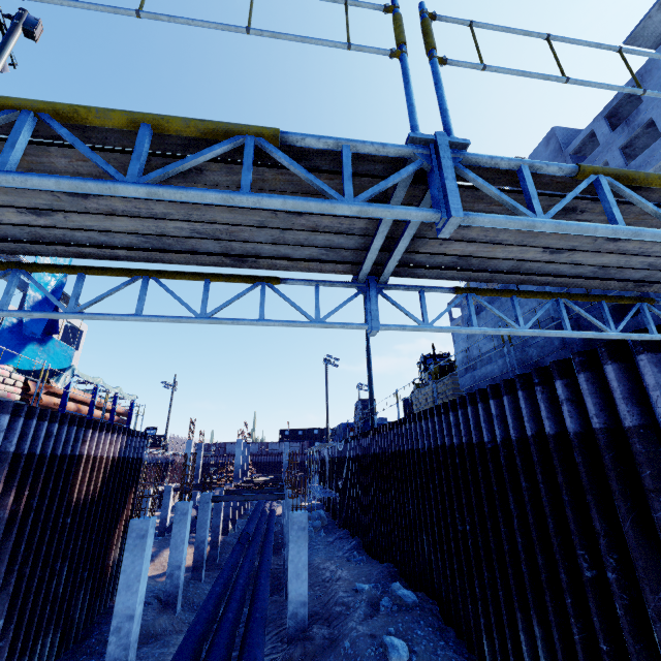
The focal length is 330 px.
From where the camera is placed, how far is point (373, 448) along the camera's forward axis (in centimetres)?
1753

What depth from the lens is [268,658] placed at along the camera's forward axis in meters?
10.0

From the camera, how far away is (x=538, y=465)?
626 cm

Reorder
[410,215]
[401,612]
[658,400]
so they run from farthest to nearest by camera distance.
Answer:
[401,612], [658,400], [410,215]

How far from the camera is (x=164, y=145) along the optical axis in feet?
5.97

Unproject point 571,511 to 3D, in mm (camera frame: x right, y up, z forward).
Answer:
(4033, -3031, 5527)

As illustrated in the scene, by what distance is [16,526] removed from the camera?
878cm

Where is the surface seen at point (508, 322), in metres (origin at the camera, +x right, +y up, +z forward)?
(1.74, 0.08, 3.22)

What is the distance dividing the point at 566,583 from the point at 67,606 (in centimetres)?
1501

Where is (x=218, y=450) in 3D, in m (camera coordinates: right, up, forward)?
(-21.52, -23.11, 63.47)

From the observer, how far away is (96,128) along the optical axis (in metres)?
1.72

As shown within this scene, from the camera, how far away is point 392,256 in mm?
2746

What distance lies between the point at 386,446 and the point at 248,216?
14648mm

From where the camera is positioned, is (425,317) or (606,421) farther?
(606,421)

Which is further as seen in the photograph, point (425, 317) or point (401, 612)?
point (401, 612)

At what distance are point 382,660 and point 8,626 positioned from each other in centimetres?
978

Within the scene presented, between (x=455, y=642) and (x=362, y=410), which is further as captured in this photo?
(x=362, y=410)

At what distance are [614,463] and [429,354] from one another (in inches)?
576

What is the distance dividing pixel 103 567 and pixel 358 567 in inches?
418

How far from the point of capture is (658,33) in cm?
2858

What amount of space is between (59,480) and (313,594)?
10.5 m

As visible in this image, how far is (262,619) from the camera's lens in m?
10.2

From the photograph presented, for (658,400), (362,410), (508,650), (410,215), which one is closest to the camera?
(410,215)
